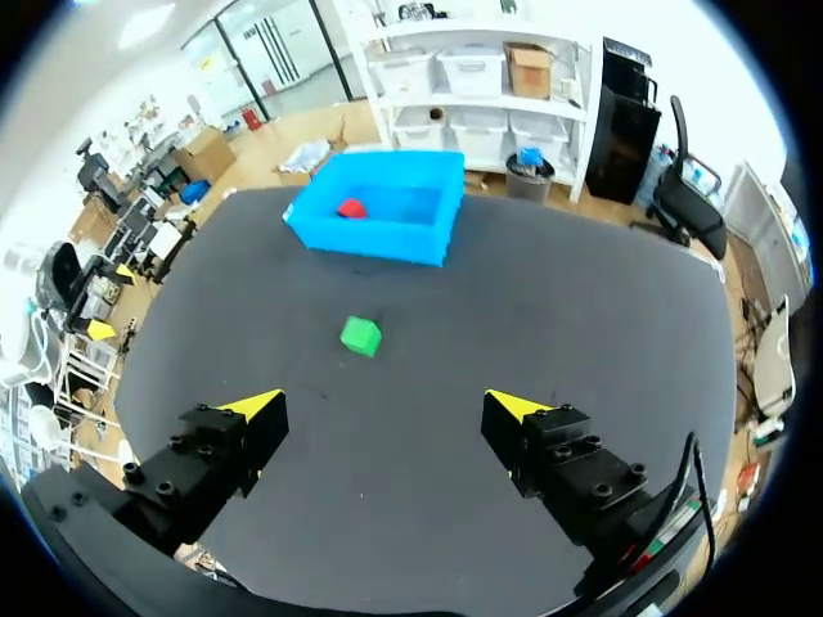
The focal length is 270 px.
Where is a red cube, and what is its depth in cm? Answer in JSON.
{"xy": [350, 207], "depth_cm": 38.7}
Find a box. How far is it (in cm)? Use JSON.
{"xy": [431, 239], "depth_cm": 29.4}
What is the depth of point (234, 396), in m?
0.31
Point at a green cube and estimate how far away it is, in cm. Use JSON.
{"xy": [361, 334], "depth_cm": 28.1}
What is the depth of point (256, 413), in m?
0.08
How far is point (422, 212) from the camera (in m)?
0.39
